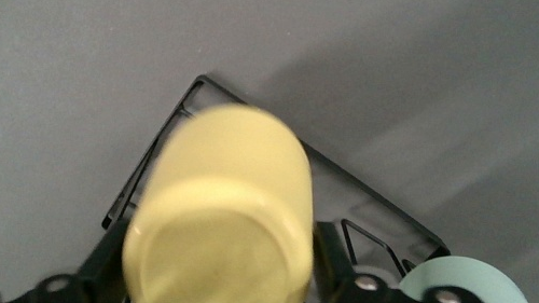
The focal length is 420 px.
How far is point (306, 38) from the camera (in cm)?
27.5
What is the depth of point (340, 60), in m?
0.279
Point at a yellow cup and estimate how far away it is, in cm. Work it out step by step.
Position in the image: (218, 231)
Opposite edges: (127, 229), (313, 229)
Span in the image = 313 - 127 = 186 px
True span ≈ 5.8 cm
Depth = focal length * true span / span in the image = 420 * 5.8 / 186 = 13.1 cm
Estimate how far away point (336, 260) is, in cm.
12.6
